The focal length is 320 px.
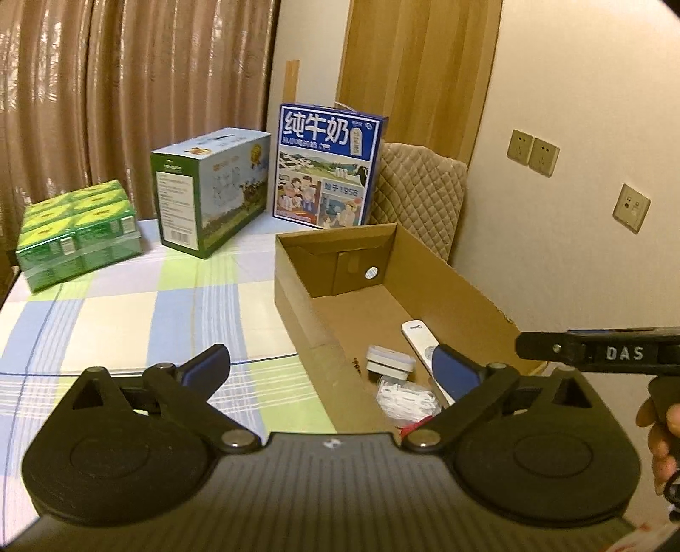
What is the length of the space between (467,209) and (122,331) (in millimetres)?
1026

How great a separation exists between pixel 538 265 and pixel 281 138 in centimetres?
75.4

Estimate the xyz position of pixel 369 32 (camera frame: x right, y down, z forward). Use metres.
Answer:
(0.088, -0.571, 0.599)

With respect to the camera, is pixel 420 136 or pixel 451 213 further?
pixel 451 213

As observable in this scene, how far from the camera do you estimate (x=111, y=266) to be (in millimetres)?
515

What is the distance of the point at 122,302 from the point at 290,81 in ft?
2.89

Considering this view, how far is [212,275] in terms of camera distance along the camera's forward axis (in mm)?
550

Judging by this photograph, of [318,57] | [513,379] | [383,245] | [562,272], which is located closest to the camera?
[513,379]

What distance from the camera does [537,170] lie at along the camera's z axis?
0.71 m

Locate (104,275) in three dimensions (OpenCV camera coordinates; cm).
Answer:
(-43.5, 0.8, 49.3)

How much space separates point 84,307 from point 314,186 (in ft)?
1.75

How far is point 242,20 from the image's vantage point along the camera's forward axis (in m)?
1.07

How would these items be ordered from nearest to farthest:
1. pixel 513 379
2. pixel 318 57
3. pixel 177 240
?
1. pixel 513 379
2. pixel 177 240
3. pixel 318 57

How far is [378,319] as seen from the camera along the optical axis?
0.52 m

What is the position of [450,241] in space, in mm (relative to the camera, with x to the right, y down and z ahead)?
(380, -96, 973)

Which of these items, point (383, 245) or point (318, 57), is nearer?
point (383, 245)

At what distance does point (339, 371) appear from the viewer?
29.2 centimetres

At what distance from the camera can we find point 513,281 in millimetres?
852

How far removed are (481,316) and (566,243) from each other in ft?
1.71

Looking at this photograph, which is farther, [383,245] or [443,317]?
[383,245]

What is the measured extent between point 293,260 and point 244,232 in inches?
10.65

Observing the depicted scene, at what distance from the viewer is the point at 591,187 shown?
0.57 metres

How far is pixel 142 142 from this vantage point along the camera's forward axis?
1.22 meters
